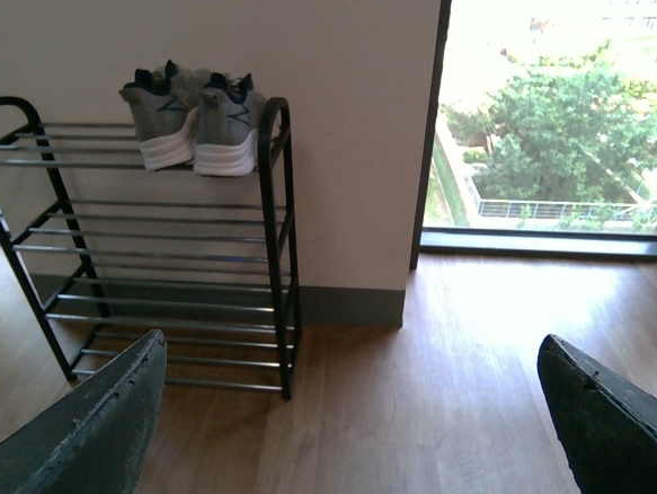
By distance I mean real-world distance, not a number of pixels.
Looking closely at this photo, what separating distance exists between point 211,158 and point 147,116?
105 millimetres

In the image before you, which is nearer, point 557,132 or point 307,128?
point 307,128

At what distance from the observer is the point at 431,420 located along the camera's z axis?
87.9 cm

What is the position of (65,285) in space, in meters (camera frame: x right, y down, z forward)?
(-0.518, 0.077, 0.866)

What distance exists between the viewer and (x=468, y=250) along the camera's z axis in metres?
1.363

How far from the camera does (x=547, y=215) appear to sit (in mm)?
1322

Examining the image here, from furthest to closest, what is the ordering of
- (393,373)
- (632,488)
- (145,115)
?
1. (393,373)
2. (145,115)
3. (632,488)

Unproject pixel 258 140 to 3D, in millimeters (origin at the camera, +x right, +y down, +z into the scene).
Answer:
(-90, -138, 577)

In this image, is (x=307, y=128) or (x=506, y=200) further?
(x=506, y=200)

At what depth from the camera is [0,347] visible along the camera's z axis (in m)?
1.048

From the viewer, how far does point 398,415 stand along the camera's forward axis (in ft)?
2.907

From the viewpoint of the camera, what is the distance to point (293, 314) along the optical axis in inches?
36.63

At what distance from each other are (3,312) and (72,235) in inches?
21.25

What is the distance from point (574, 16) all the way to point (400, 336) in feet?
2.689

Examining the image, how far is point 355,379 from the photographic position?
960 millimetres

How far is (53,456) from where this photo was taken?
0.205ft

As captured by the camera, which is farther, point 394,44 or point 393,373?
point 393,373

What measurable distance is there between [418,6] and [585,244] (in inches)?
39.05

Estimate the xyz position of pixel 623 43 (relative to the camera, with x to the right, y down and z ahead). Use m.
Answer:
(0.674, -0.465, 1.034)

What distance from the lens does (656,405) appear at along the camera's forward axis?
0.077 m

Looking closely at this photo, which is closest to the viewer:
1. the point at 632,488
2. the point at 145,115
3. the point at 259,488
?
the point at 632,488

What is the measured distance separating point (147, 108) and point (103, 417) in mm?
596
